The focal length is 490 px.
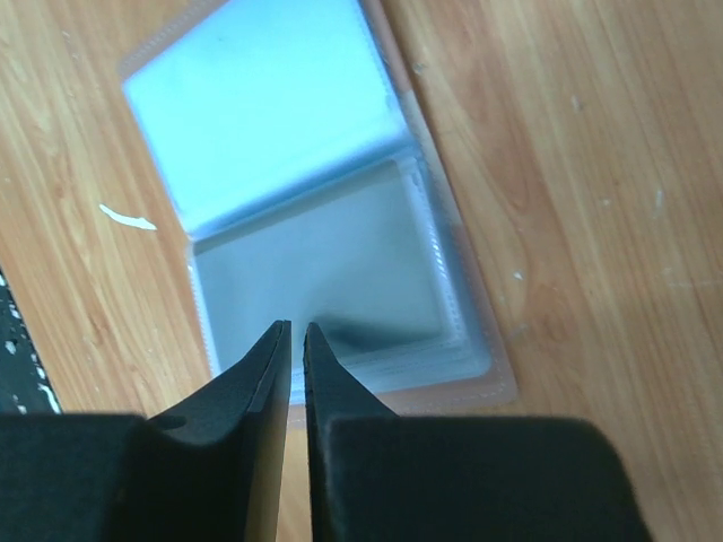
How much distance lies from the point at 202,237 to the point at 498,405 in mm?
120

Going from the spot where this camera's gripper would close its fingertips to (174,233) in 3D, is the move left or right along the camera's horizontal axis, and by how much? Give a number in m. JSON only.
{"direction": "left", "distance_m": 0.058}

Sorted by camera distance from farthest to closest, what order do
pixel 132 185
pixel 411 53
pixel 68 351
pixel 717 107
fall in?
pixel 68 351 → pixel 132 185 → pixel 411 53 → pixel 717 107

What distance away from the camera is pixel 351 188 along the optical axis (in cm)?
14.7

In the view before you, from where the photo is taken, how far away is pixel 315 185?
156 mm

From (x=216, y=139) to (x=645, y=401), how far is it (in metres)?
0.156

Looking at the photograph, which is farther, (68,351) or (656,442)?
(68,351)

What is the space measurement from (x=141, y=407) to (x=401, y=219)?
0.172 m

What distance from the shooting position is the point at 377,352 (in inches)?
5.93

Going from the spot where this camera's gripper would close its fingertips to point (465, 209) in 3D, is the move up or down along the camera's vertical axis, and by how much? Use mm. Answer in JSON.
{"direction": "up", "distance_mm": 38}

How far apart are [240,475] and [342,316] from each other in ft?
0.290

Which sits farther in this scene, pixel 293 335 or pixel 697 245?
pixel 293 335

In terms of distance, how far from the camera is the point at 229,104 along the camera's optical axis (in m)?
0.158

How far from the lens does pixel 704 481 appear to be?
0.146 metres

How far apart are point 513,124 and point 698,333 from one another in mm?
75

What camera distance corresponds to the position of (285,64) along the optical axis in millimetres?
147

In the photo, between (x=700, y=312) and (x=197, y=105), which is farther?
(x=197, y=105)

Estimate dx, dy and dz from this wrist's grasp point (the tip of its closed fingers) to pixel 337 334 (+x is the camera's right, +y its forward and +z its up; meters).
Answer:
(0.013, 0.007, -0.002)

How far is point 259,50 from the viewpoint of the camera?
5.86 inches

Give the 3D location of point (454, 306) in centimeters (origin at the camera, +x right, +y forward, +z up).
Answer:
(2.6, 14.0, -1.0)

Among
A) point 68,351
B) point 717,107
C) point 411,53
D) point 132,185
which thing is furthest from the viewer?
point 68,351

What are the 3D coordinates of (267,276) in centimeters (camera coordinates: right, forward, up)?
(-3.2, 16.2, -0.2)

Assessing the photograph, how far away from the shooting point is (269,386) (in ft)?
0.322

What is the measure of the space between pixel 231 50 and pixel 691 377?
16.6cm

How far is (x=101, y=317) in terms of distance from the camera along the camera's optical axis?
0.752ft

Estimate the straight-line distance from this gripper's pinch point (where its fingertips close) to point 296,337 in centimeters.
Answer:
1.3

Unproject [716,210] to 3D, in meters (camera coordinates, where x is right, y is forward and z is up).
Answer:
(0.088, 0.130, 0.015)
